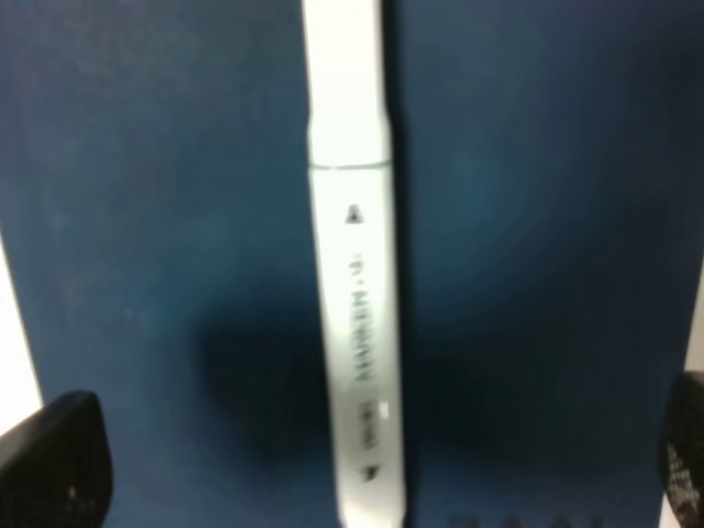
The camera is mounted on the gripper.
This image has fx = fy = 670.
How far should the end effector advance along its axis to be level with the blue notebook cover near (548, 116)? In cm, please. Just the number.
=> 3.7
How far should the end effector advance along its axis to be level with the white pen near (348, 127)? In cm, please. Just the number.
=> 2.6
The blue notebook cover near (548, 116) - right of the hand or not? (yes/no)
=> yes
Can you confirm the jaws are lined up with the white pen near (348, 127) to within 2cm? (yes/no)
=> no
